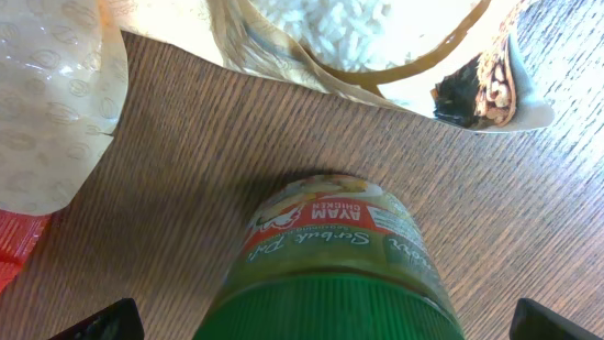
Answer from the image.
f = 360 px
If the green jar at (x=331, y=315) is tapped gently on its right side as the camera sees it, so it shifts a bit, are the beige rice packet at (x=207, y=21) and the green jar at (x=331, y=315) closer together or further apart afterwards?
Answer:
closer together
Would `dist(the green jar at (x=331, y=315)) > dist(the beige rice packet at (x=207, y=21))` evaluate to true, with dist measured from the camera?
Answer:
no
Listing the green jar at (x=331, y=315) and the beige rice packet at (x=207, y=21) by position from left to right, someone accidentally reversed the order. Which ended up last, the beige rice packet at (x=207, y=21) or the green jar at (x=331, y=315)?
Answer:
the beige rice packet
